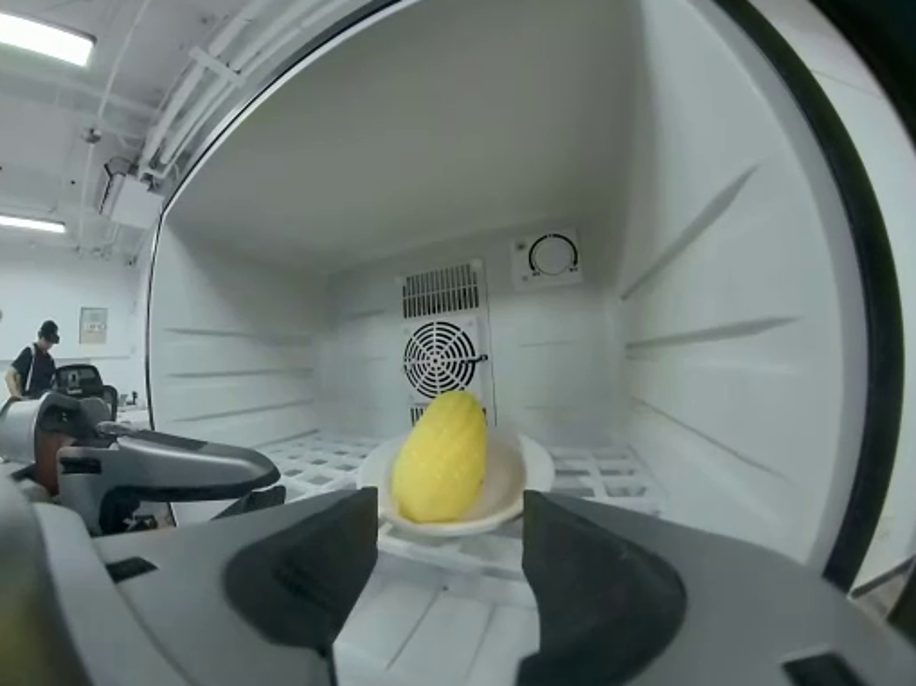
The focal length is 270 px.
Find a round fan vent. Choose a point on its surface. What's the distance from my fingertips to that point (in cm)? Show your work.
Where the fingertips would meet: at (432, 483), depth ≈ 10.7 cm
Round fan vent: at (443, 359), depth ≈ 27.3 cm
Ahead = object depth - fingertip depth = 27.3 - 10.7 = 16.6 cm
Right of the fingertips ≈ 0.1 cm
Down from the fingertips ≈ -4.9 cm
Total distance = √(ahead² + right² + down²) = √(16.6² + 0.1² + (-4.9)²) = 17.3 cm
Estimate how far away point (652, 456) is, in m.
0.14
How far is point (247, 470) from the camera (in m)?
0.10
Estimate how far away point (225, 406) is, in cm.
22.4
